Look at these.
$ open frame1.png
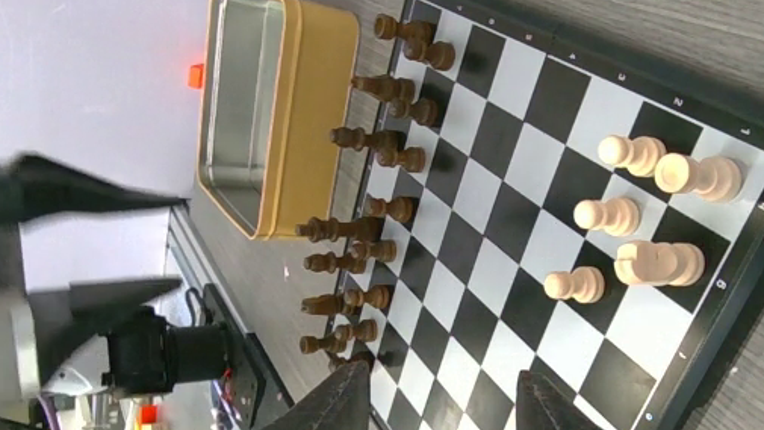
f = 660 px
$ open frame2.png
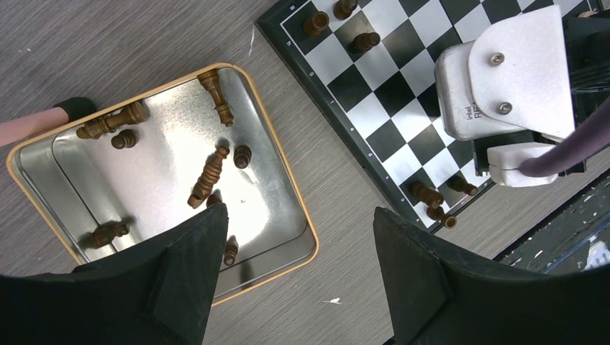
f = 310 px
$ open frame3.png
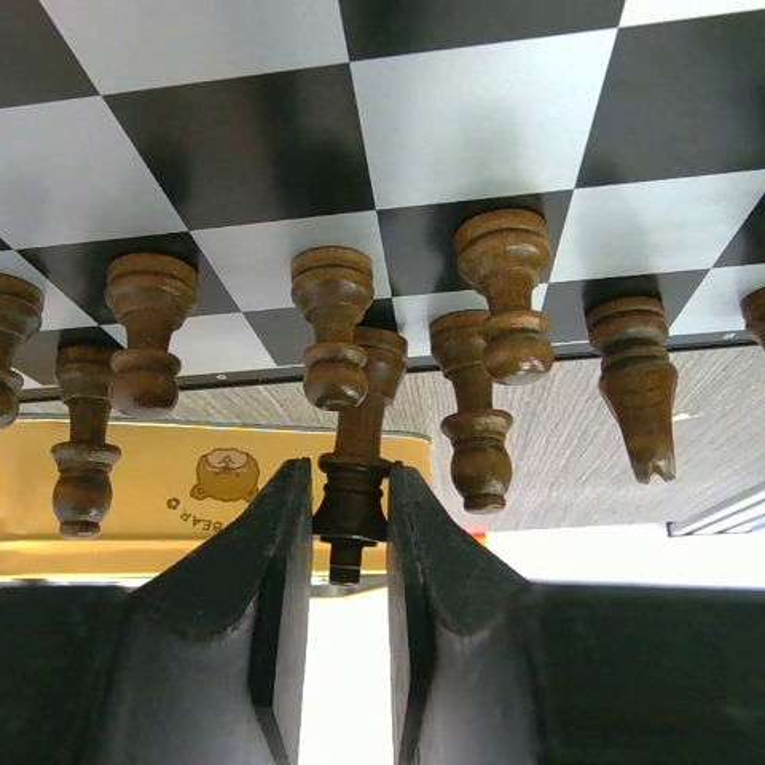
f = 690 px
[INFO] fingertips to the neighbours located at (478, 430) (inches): 1.2
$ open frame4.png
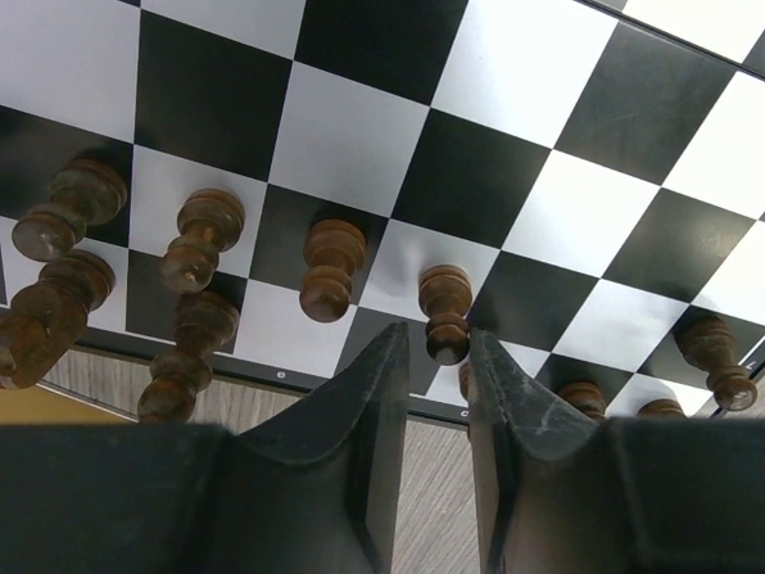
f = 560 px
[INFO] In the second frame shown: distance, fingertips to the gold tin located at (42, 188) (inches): 8.9
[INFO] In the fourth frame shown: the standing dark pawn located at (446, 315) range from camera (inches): 5.6
